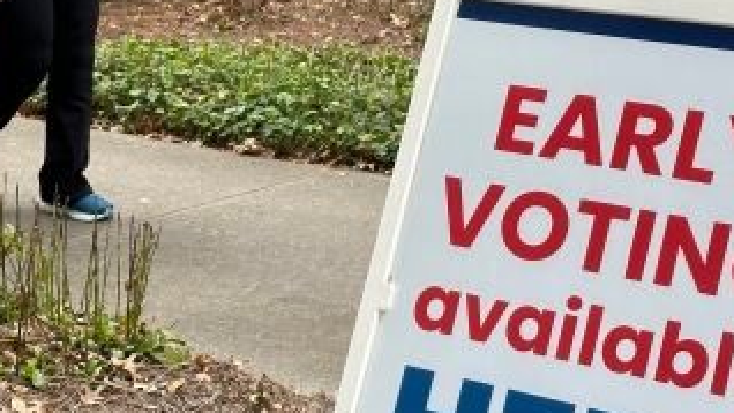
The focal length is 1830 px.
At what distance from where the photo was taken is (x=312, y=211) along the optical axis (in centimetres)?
626

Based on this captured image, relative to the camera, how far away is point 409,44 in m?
9.36

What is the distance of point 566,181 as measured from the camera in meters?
2.80

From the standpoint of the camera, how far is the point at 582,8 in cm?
283

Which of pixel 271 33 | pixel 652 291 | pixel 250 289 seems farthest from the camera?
pixel 271 33

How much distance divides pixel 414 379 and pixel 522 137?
0.41m

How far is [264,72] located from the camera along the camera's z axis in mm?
8212

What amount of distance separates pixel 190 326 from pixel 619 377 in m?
2.48

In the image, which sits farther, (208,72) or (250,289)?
(208,72)

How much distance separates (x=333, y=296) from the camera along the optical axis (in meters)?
5.30

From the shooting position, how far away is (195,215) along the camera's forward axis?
623 cm

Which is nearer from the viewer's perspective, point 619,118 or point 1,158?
point 619,118

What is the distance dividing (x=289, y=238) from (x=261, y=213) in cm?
36

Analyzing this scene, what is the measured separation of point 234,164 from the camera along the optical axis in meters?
7.02

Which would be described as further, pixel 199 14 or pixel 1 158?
pixel 199 14

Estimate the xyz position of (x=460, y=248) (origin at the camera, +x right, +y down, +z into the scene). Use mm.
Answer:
(145, 64, 2851)

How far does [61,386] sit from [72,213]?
1786 millimetres

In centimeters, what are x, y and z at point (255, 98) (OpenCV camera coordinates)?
(-47, -46, 768)

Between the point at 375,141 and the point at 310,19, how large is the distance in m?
3.58

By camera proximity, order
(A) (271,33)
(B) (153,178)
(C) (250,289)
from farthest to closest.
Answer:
(A) (271,33) → (B) (153,178) → (C) (250,289)

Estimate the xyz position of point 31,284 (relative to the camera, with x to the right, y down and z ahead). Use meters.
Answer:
(-0.85, 0.20, 4.58)

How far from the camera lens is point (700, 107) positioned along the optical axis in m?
2.71

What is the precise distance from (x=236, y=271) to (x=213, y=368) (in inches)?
40.7
